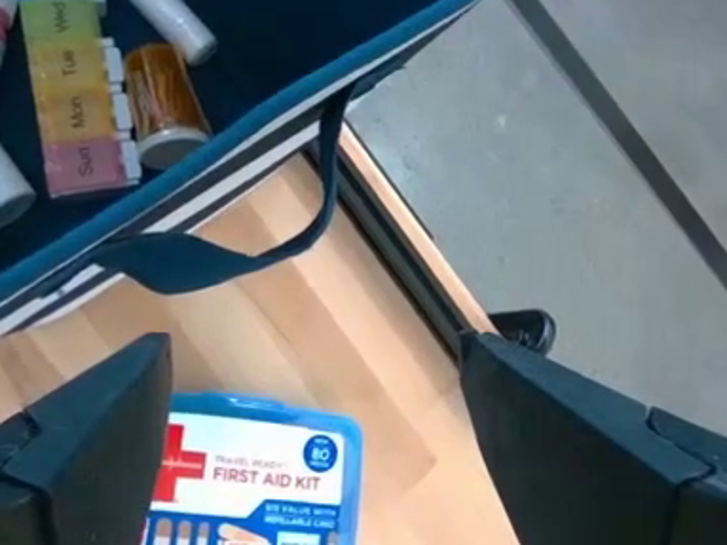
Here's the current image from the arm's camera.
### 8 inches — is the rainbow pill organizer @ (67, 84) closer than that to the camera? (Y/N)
N

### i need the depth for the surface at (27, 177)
around 13.9 inches

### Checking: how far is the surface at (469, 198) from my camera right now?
around 57.5 inches

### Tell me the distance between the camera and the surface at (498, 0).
around 62.9 inches

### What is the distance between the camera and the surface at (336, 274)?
around 17.0 inches

